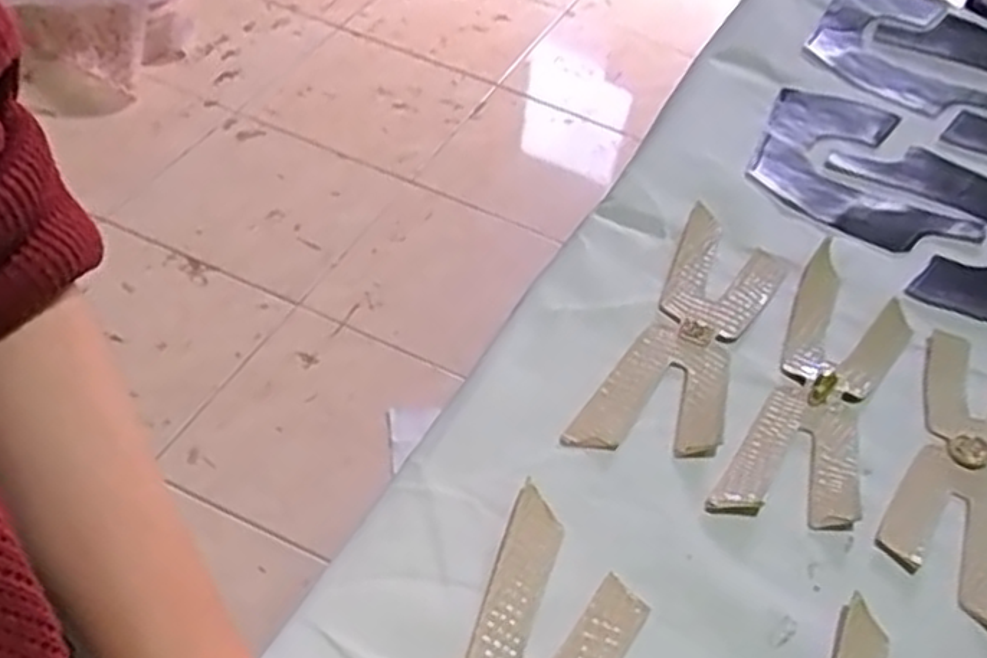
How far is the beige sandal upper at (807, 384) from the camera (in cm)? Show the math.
Edge pixels: (829, 238), (713, 512)
Physical size ≈ 18.2 cm
Size in the image = √((829 − 713)² + (512 − 238)²) = 298 px
Focal length ≈ 950 px
Depth = focal length × physical size / size in the image = 950 × 18.2 / 298 = 58.0 cm
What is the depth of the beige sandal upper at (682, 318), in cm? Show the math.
Edge pixels: (706, 207), (570, 446)
Physical size ≈ 17.4 cm
Size in the image = √((706 − 570)² + (446 − 207)²) = 275 px
Depth = focal length × physical size / size in the image = 950 × 17.4 / 275 = 60.1 cm
